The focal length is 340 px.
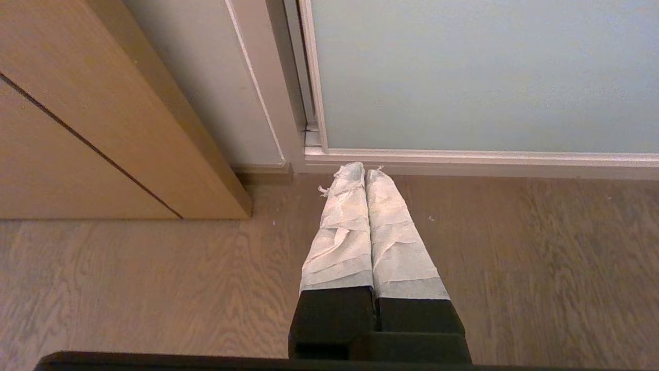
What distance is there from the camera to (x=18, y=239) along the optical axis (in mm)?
807

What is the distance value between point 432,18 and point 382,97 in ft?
0.55

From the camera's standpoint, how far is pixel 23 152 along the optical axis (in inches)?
19.84

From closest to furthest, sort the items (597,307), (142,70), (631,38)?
1. (142,70)
2. (631,38)
3. (597,307)

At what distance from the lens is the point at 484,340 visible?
646 mm

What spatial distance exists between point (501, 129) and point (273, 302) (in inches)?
22.84

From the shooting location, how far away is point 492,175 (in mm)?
794

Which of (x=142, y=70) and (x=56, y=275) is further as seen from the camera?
(x=56, y=275)

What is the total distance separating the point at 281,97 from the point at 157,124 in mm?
210

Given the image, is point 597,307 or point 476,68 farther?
point 597,307

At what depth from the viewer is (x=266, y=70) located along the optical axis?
1.664ft

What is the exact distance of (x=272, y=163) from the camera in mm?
760

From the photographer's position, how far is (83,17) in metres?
0.29

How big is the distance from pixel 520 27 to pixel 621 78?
22.1cm

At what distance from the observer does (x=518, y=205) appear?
76.2 cm

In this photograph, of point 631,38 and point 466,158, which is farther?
point 466,158

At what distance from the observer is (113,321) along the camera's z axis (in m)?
0.71

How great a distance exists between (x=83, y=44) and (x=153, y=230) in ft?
1.82

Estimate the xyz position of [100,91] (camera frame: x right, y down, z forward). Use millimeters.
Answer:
(-259, -111, 376)

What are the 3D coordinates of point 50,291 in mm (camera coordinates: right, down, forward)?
(-627, 229, 748)

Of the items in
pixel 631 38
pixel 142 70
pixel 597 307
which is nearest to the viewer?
pixel 142 70

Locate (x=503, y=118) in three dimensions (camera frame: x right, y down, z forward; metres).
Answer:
(0.329, -0.135, 0.628)

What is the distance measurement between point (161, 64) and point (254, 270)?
471mm
